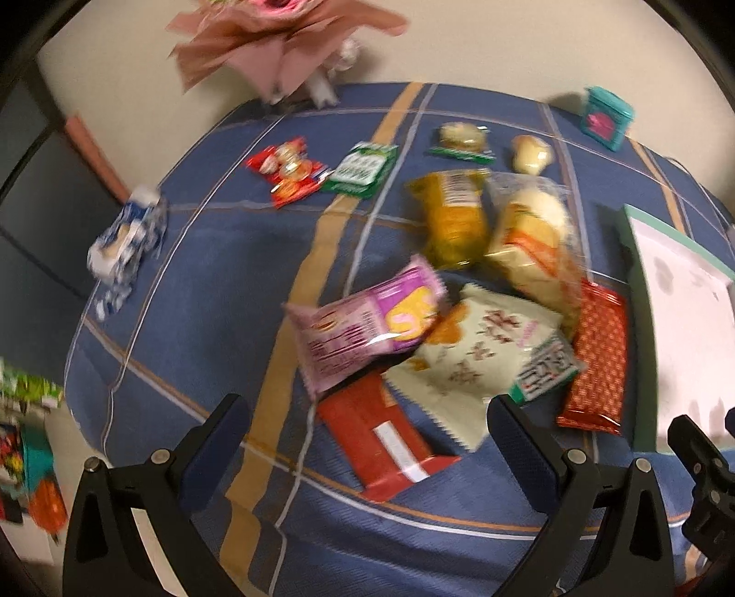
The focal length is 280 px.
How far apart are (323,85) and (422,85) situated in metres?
0.19

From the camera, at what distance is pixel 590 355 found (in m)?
0.14

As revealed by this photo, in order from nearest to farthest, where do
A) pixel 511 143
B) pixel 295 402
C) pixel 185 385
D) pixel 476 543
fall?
pixel 476 543
pixel 295 402
pixel 185 385
pixel 511 143

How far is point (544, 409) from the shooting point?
15.2cm

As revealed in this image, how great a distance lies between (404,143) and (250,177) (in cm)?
20.3

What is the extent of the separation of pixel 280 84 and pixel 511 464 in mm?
466

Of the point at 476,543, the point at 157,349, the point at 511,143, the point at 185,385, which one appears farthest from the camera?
the point at 511,143

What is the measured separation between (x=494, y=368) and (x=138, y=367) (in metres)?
0.33

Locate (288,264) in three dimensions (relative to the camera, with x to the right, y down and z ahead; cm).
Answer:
(-6.8, -4.4, 23.9)

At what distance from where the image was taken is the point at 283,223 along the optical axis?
264 mm

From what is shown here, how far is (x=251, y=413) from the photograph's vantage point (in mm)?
191

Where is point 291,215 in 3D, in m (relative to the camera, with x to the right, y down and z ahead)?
(-0.075, -0.100, 0.266)

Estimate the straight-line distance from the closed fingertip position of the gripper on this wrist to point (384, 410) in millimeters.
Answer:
32

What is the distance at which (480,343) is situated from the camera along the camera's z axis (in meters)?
0.14

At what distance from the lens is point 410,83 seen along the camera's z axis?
38.5 centimetres

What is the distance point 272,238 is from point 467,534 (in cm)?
29.1

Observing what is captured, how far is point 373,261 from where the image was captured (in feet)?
0.74

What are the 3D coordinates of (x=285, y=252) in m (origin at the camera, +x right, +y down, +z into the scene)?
(-0.073, -0.057, 0.246)

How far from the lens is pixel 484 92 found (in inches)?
13.41

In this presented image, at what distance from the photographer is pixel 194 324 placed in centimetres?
23.3

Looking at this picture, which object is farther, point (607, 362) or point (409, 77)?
point (409, 77)

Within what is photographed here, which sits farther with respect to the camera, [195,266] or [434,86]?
[434,86]

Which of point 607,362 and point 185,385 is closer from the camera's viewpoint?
point 607,362

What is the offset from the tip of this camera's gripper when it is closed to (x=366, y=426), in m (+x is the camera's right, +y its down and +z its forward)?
(0.000, 0.029, 0.021)

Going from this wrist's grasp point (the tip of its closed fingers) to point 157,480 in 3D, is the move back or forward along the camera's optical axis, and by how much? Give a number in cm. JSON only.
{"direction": "back", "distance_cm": 8.2}

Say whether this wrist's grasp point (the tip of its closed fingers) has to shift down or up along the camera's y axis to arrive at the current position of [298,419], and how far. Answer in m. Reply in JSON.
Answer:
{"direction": "down", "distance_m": 0.037}

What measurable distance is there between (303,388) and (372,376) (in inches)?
2.23
